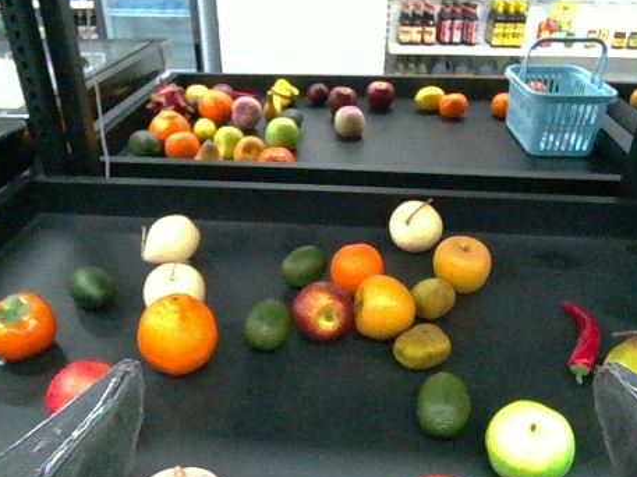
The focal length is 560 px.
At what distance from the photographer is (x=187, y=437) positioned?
61.0 cm

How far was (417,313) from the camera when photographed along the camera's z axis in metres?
0.791

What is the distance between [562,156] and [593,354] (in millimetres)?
795

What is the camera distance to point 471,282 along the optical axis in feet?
2.722

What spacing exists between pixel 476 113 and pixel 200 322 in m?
1.247

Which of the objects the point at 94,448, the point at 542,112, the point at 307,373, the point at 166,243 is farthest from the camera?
the point at 542,112

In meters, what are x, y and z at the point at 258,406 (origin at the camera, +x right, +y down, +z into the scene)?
(-0.071, 0.198, 0.649)

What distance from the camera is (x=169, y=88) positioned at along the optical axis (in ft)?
5.285

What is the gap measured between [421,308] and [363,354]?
0.118m

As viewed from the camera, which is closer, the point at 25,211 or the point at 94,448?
the point at 94,448

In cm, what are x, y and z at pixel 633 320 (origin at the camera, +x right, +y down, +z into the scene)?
(45.2, 11.7, 78.6)

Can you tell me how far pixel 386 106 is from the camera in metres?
1.688

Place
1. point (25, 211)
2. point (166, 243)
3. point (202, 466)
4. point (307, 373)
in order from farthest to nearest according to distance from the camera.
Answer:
point (25, 211)
point (166, 243)
point (307, 373)
point (202, 466)

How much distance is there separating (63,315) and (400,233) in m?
0.546

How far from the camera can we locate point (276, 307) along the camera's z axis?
0.750 metres

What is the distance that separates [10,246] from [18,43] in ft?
1.178

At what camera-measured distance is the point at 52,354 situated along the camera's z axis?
729 millimetres

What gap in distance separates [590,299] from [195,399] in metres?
0.593

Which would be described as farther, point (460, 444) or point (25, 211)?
point (25, 211)

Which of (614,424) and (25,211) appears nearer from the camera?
(614,424)

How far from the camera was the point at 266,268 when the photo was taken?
0.909 metres

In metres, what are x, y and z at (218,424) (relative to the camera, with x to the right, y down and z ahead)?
(-0.114, 0.213, 0.626)

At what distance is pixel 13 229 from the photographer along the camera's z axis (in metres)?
1.010
